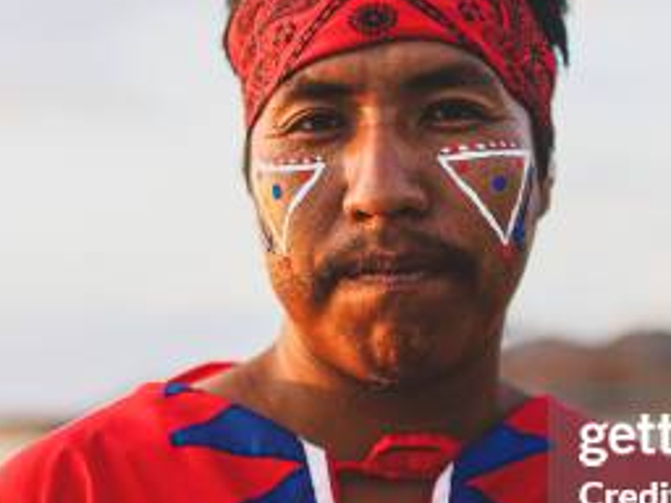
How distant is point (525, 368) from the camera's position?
3584mm

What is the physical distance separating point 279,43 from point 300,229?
0.36m

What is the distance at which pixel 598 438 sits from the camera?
89.7 inches

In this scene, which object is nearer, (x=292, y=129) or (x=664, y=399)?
(x=292, y=129)

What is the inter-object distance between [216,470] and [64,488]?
25 cm

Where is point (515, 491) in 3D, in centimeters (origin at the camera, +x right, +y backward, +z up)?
(32, -213, -43)

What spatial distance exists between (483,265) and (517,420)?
14.8 inches

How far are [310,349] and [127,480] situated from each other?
0.39 m

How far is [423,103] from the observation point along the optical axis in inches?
82.2

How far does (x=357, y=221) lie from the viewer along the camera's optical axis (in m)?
2.01

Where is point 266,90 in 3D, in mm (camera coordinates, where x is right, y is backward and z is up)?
(-125, -2201, 293)

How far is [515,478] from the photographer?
7.04ft

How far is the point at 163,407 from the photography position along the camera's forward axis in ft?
7.25

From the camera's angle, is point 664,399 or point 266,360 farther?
point 664,399

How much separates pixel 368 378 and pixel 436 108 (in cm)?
49

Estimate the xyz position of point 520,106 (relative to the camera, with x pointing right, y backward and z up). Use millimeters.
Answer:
(344, -2218, 270)

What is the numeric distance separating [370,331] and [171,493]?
0.43 m

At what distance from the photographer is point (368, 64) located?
2.08 m

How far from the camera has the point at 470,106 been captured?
2122 mm

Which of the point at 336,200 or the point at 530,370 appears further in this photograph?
the point at 530,370

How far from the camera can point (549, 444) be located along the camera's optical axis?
223cm
